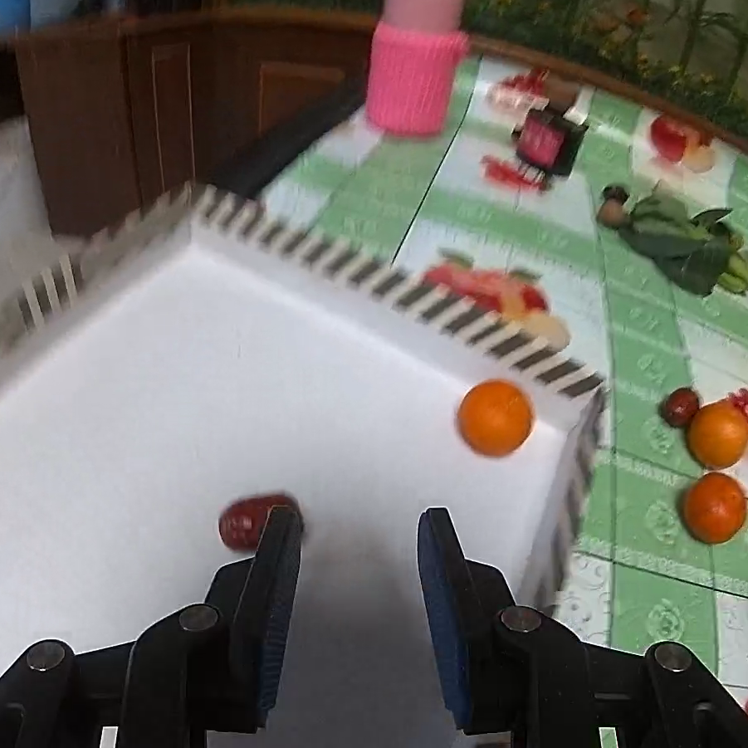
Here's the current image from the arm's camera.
Question: If you cropped inward from the left edge of this photo, which would be cut off first, the dark red date or the pink-sleeved jar at column 417, row 61?
Answer: The dark red date.

Question: A person stands across from the camera looking straight at it. To that person, is the small dark jar at column 548, row 142 on the left or right side of the dark red date?
Answer: Left.

Question: Suppose the pink-sleeved jar at column 417, row 61 is dragged straight away from the small dark jar at column 548, row 142. Which way does it move in the camera's view, left or right?
Answer: Left.

